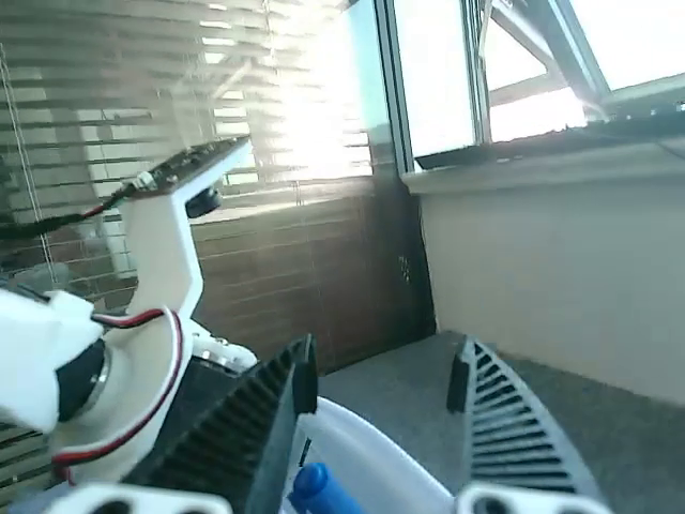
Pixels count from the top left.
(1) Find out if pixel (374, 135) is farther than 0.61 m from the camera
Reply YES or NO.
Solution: YES
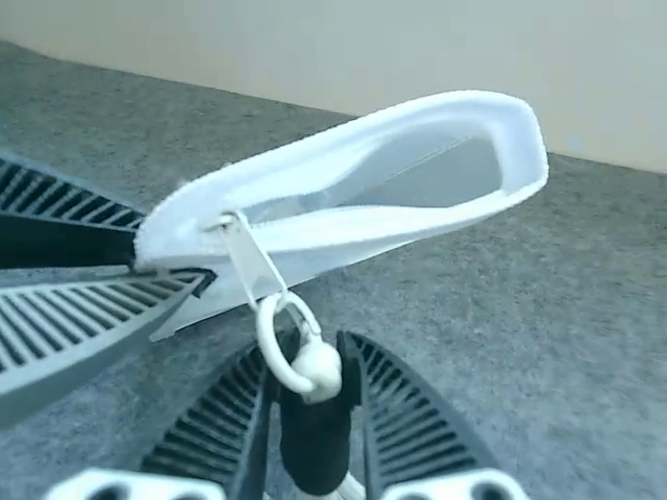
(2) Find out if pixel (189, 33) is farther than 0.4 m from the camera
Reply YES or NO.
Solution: YES
